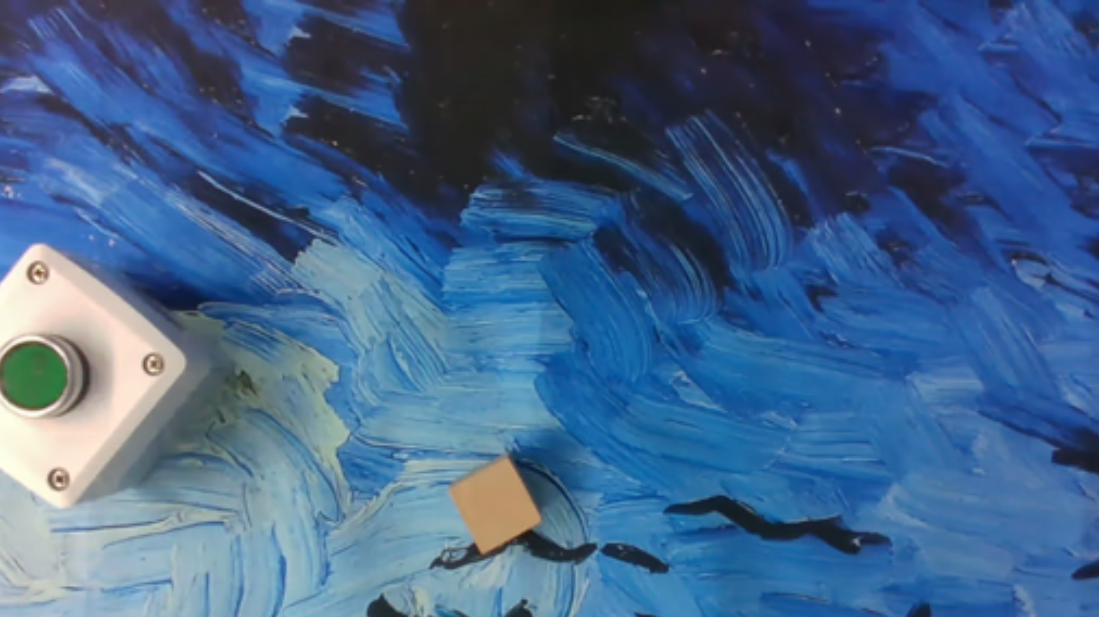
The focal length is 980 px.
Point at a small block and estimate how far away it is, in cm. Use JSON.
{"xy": [494, 500], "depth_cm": 39.3}
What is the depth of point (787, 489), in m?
0.422
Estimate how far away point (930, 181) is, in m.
0.424
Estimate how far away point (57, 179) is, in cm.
41.8
